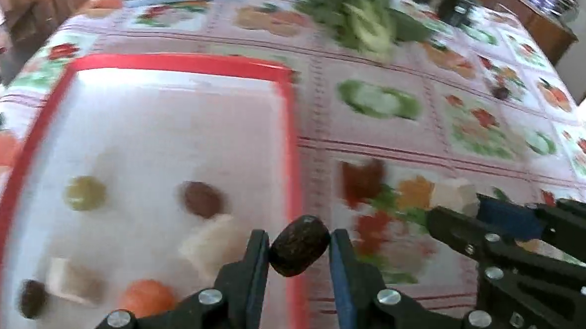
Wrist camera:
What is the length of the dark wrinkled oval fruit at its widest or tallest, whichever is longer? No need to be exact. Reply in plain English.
close to 3 centimetres
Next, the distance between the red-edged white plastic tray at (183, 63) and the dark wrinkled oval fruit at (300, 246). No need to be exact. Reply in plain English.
Close to 19 centimetres.
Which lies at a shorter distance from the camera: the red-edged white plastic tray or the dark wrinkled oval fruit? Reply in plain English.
The dark wrinkled oval fruit, it seems.
